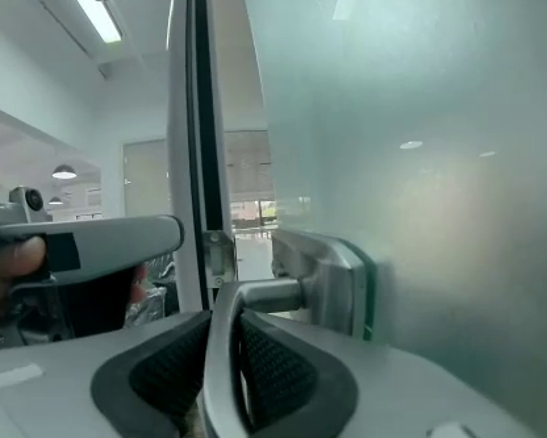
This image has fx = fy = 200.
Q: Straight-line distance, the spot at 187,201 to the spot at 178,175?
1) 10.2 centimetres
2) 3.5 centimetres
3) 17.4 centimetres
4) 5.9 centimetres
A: 2
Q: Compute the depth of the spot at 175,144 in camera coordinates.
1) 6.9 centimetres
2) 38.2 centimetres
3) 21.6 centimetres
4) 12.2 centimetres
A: 3
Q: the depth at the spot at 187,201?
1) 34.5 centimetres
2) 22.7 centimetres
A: 2
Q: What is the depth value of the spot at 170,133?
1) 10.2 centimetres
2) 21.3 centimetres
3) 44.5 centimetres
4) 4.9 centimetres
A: 2
